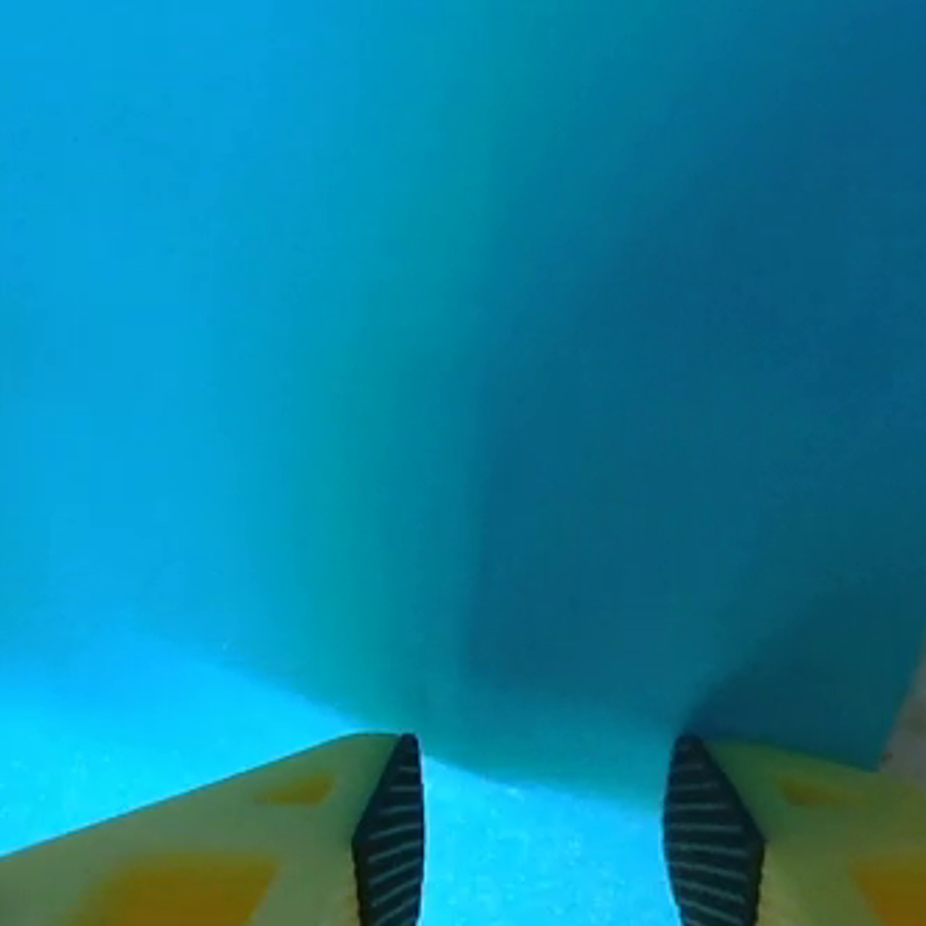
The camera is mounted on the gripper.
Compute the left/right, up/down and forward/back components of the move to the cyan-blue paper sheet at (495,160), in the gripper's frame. left by 0.5 cm, then up by 5.1 cm, then forward by 1.0 cm
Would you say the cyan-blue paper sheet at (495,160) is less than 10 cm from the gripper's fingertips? yes
